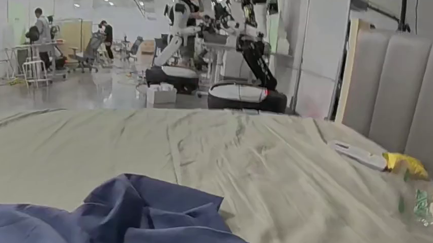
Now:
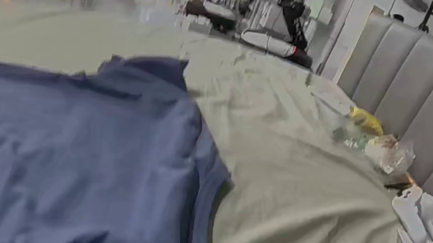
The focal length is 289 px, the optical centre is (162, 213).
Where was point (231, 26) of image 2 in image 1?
[195, 85]
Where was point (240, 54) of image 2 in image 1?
[237, 124]
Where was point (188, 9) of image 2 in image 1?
[149, 79]
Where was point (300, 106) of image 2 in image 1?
[343, 182]
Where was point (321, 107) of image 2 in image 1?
[361, 170]
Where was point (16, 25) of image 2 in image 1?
out of view
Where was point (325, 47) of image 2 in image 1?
[292, 79]
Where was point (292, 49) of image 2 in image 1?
[264, 92]
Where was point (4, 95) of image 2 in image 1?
out of view
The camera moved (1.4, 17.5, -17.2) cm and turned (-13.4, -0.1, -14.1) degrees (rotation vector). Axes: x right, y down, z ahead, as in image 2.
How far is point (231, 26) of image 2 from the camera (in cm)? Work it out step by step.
Same point in image 1: (195, 85)
Lens distortion: too large to triangulate
Depth by eye ~ 330.6 cm
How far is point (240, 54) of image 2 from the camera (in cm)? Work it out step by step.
Same point in image 1: (237, 124)
Lens distortion: too large to triangulate
Depth by eye ~ 82.1 cm
